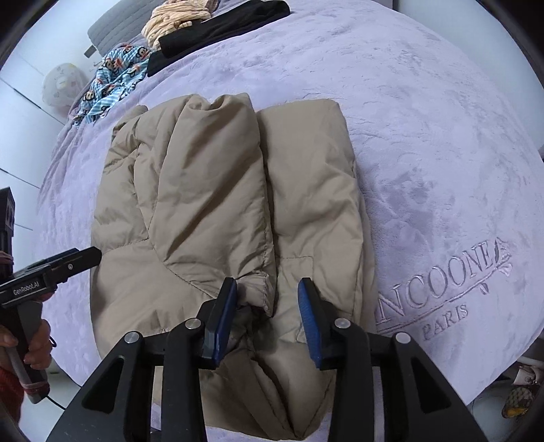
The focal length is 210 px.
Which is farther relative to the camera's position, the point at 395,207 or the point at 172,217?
the point at 395,207

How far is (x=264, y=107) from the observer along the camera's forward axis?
27.2cm

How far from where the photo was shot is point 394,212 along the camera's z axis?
186 mm

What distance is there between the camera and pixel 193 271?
0.14m

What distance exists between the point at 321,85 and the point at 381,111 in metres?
0.10

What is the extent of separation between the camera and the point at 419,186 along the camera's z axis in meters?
0.18

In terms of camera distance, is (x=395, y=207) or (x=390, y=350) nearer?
(x=390, y=350)

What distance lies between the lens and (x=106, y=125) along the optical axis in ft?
1.48

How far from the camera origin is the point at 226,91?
317 mm

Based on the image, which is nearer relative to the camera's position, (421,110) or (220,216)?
(220,216)

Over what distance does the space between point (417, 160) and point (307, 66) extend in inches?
9.49

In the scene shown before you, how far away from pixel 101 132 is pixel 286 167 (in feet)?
2.19

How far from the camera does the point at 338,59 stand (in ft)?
0.85

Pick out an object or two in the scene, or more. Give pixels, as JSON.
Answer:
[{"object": "cream knit", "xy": [173, 20]}, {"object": "blue cartoon-print garment", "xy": [112, 85]}]

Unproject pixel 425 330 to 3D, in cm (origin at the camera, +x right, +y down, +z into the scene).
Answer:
(15.9, 9.7, 14.7)

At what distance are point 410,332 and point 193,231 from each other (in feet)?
0.71

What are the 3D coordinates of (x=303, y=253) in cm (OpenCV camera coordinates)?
(2.6, 1.4, 14.2)

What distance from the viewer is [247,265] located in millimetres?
136
